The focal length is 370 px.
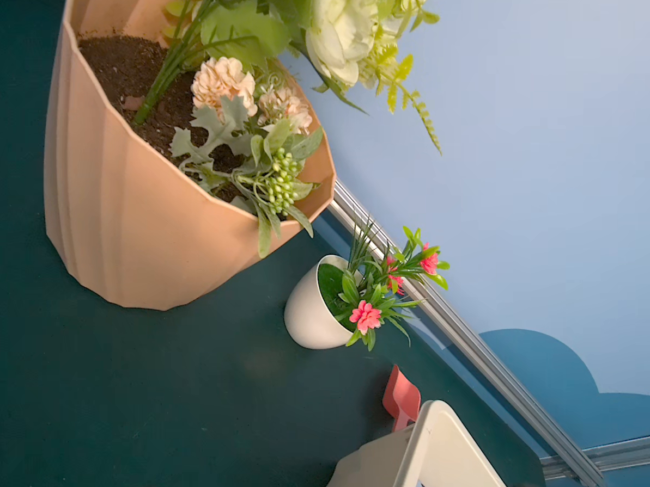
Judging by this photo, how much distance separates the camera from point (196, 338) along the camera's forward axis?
0.344m

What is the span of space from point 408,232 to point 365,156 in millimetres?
218

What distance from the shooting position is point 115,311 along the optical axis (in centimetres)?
30.8

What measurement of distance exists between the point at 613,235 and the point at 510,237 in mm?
123

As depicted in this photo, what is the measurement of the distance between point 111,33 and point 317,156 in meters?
0.165

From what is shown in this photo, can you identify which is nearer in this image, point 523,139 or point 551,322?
point 523,139

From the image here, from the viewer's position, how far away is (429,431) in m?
0.295

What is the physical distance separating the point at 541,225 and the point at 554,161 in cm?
8.5

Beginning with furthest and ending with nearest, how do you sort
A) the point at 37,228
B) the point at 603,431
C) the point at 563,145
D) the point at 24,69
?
the point at 603,431 → the point at 563,145 → the point at 24,69 → the point at 37,228

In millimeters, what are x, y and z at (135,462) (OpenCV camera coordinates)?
(-142, 155, 264)

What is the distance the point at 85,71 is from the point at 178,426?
246 mm

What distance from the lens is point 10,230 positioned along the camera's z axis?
0.940 ft

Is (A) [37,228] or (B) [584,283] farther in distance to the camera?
(B) [584,283]

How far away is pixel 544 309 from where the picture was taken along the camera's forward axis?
0.559m

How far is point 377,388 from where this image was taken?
48.1 centimetres

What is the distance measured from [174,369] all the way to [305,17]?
0.272 meters

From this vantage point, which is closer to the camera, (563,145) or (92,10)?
(92,10)

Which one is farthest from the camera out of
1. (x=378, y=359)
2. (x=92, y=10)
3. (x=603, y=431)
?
(x=603, y=431)

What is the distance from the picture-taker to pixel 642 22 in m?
0.370

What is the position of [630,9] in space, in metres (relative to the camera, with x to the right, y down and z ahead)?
(0.294, -0.209, 0.368)

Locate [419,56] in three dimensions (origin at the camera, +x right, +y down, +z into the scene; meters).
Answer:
(0.111, -0.200, 0.444)

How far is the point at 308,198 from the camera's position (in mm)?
288

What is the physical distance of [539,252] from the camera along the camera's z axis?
0.517 metres
